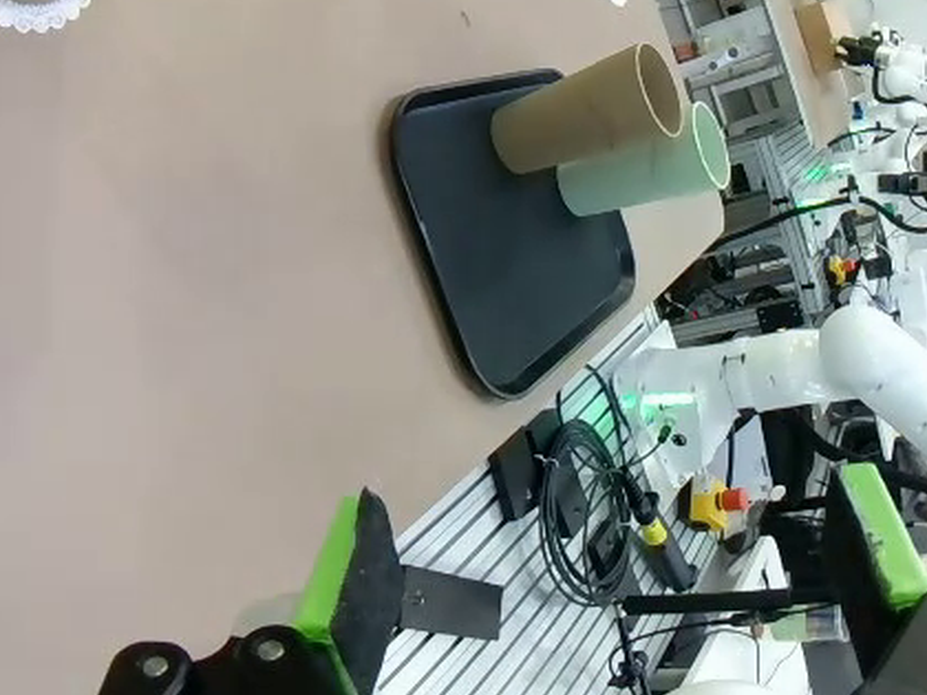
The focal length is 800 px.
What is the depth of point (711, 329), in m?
2.733
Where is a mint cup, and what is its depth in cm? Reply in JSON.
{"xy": [680, 166], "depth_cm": 72.8}
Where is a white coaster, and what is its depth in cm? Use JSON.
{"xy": [14, 16], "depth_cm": 34.5}
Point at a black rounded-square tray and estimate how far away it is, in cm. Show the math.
Pixel: (528, 272)
Opposite edges: (464, 83), (565, 354)
Size in the image = sqrt((565 - 464)^2 + (354 - 83)^2) = 289 px
True size: about 26.3 cm
Distance = focal length * true size / size in the image = 800 * 26.3 / 289 = 72.8 cm
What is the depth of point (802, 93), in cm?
233.9
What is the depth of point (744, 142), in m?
2.697
